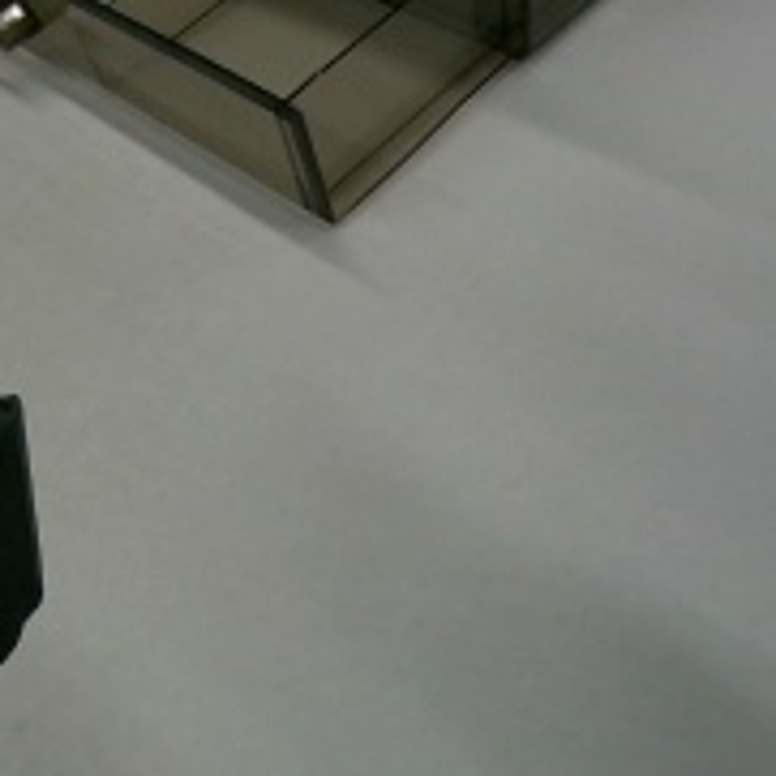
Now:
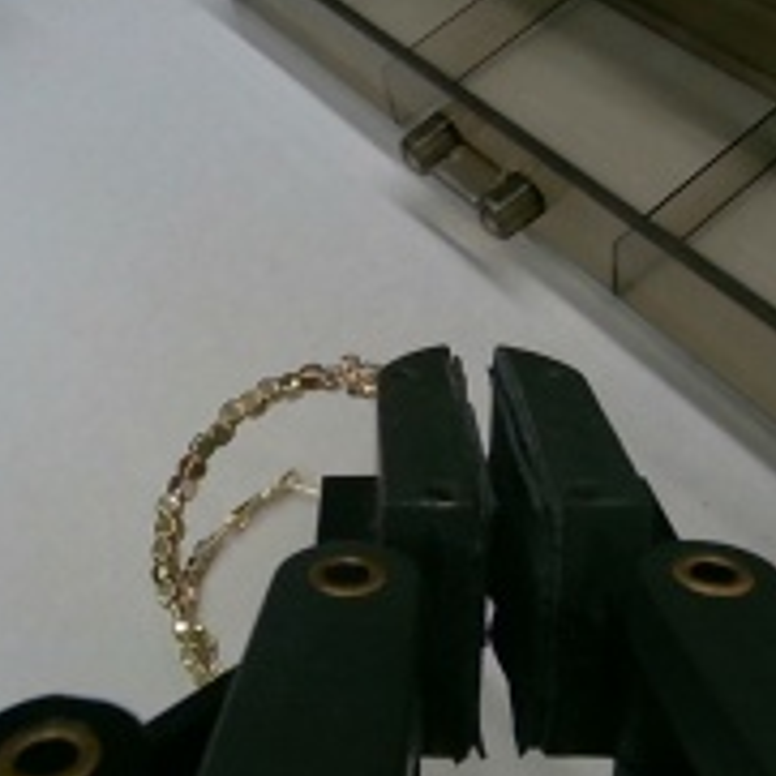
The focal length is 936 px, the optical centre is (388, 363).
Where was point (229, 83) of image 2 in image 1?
out of view
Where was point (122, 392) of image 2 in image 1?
out of view
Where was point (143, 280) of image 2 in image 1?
out of view
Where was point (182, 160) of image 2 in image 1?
out of view
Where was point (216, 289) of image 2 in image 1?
out of view
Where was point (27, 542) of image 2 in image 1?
out of view
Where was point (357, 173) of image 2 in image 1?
out of view
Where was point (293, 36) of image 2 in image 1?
out of view
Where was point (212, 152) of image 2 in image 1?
out of view
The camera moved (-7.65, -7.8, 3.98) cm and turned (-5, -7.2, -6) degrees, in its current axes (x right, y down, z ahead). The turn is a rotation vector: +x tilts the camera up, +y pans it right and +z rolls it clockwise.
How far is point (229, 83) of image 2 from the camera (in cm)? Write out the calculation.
Match in image 1: out of view, so can't triangulate
Estimated depth ≈ 24.5 cm
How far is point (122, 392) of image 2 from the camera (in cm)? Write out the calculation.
Match in image 1: out of view, so can't triangulate
Estimated depth ≈ 19.8 cm
